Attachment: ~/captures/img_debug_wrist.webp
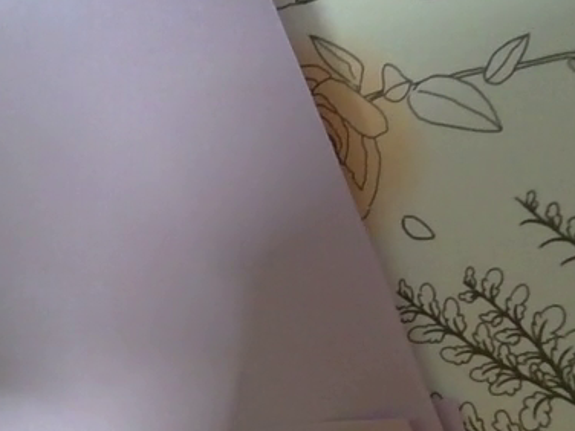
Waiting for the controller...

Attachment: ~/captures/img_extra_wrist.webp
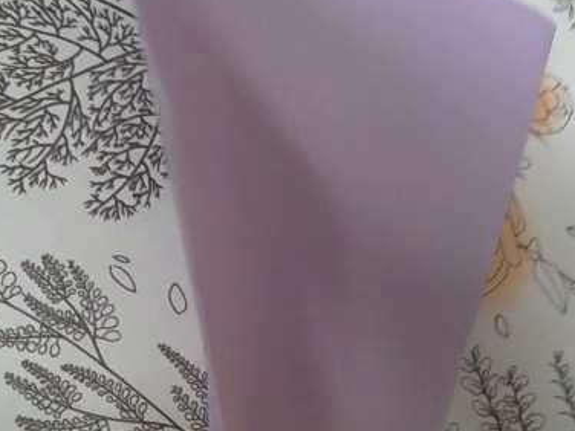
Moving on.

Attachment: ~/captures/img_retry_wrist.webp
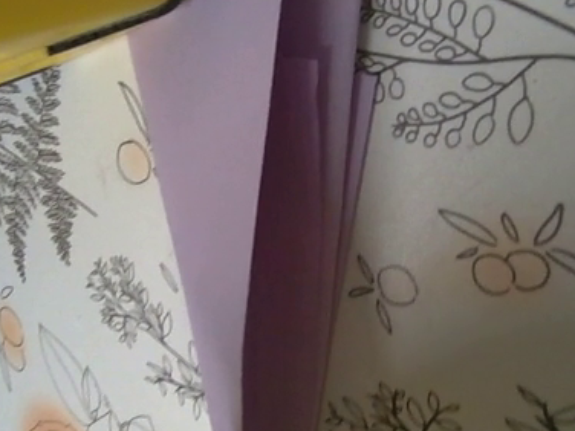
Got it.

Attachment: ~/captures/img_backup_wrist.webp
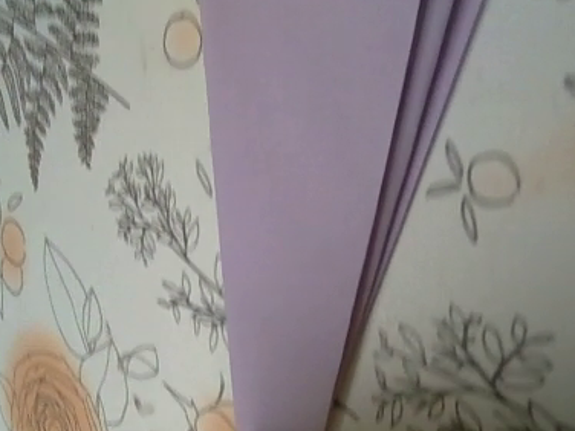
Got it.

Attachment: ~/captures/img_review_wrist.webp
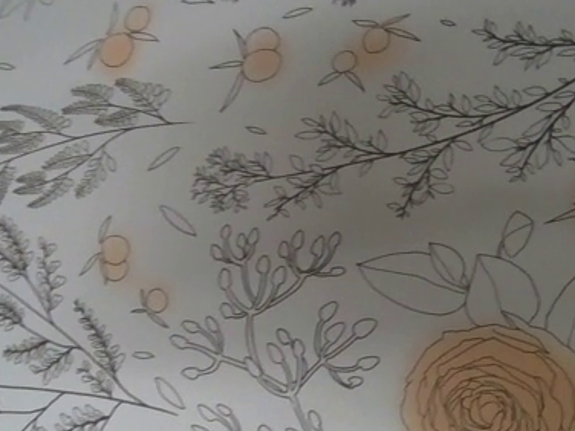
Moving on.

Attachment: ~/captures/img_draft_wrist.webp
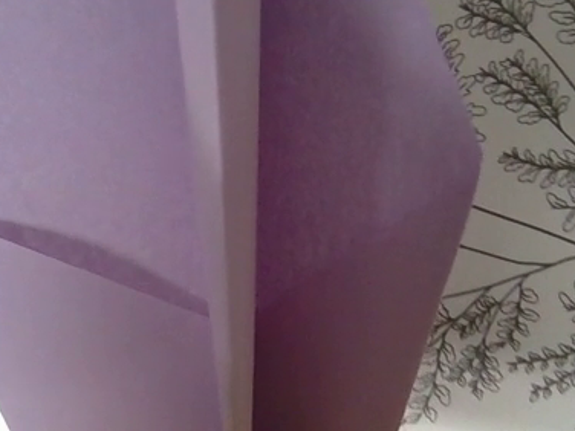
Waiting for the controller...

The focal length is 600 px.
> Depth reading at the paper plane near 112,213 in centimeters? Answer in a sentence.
It's about 8.5 cm away.
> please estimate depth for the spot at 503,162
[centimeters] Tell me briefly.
Depth: 11.9 cm.
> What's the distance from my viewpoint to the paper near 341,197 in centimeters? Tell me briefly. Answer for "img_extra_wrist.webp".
Somewhere near 11.9 cm.
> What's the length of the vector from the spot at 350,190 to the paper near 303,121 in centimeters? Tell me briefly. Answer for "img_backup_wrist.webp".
Best guess: 1.1 cm.
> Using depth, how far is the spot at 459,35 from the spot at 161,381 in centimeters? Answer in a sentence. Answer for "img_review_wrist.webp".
It comes to 11.6 cm.
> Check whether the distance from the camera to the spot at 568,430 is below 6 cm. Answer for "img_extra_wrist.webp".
No.
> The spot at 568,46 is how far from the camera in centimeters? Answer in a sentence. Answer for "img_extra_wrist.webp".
It's roughly 15.2 cm from the lens.
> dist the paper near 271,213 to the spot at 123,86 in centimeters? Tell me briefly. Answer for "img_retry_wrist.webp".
Straight line: 3.8 cm.
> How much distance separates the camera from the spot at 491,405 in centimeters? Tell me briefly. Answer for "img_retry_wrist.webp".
7.7 cm, roughly.
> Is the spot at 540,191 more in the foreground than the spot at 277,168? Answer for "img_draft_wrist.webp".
No.
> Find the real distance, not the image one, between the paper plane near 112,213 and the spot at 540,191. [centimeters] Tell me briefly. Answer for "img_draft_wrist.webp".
Straight line: 8.1 cm.
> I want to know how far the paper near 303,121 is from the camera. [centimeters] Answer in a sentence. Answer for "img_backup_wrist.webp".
The camera is 8.1 cm from the paper near 303,121.
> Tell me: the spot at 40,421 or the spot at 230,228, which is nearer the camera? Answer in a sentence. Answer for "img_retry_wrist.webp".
The spot at 230,228 is nearer the lens.
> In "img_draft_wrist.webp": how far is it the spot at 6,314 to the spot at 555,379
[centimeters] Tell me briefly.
Around 10.5 cm, point to point.
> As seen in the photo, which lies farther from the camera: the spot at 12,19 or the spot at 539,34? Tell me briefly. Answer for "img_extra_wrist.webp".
the spot at 539,34
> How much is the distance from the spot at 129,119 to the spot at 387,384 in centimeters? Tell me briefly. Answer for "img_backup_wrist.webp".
Close to 6.2 cm.
